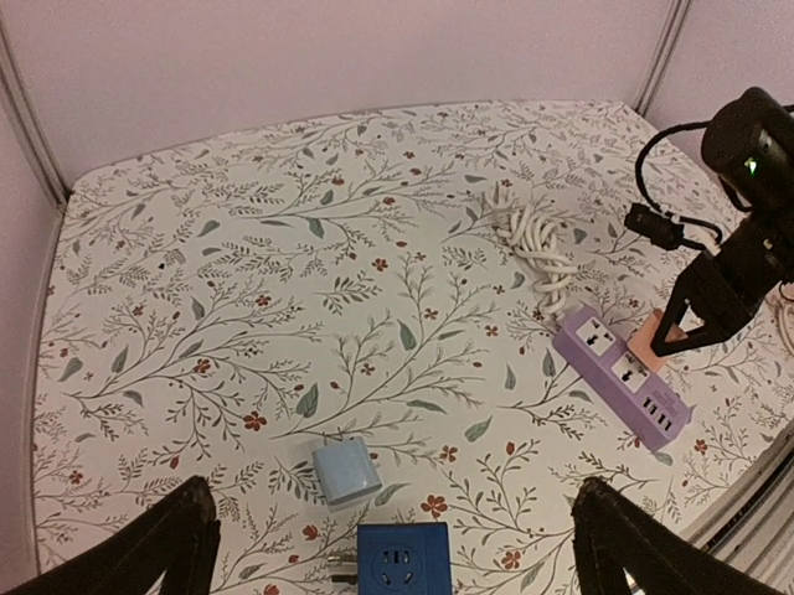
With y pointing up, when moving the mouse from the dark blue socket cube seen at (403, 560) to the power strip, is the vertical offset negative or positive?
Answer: positive
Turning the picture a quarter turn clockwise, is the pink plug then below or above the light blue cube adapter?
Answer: below
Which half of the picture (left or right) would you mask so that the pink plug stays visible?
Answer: left
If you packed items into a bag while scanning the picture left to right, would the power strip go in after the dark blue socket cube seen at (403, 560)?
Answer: yes
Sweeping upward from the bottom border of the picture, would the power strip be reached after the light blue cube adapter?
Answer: yes
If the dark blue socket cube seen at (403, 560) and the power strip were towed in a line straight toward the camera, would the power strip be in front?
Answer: no
